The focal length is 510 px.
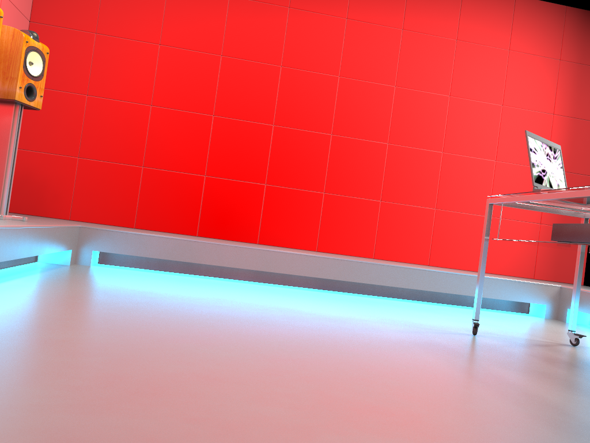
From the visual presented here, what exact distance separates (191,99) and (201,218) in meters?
0.97

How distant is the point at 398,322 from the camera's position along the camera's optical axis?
8.57ft

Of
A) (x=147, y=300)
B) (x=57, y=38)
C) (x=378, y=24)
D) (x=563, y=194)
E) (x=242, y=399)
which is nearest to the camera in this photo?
(x=242, y=399)

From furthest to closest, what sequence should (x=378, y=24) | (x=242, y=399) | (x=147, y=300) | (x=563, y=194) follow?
1. (x=378, y=24)
2. (x=147, y=300)
3. (x=563, y=194)
4. (x=242, y=399)

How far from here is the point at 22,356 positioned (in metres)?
1.24

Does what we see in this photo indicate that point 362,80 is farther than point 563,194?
Yes

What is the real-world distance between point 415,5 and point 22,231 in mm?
3654

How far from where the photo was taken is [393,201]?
4.41m

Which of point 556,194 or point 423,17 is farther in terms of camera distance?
point 423,17

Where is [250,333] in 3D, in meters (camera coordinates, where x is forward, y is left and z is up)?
(1.86, 0.16, -0.41)

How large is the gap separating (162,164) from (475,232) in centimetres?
275

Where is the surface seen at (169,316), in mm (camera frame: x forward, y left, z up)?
(1974, 486, -366)

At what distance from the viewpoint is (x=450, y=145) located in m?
4.48

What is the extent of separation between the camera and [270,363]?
147 cm

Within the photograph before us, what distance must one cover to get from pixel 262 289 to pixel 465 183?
2.25 metres

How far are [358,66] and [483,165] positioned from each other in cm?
141

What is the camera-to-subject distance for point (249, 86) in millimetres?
4236

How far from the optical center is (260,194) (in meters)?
4.25

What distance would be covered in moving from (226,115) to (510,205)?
247 centimetres

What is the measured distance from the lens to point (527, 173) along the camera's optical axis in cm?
458

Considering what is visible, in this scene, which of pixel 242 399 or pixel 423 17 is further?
pixel 423 17

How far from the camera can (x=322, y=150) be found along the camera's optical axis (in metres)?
4.32

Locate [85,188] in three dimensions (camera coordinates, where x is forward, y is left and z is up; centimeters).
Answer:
(405, 166, 26)
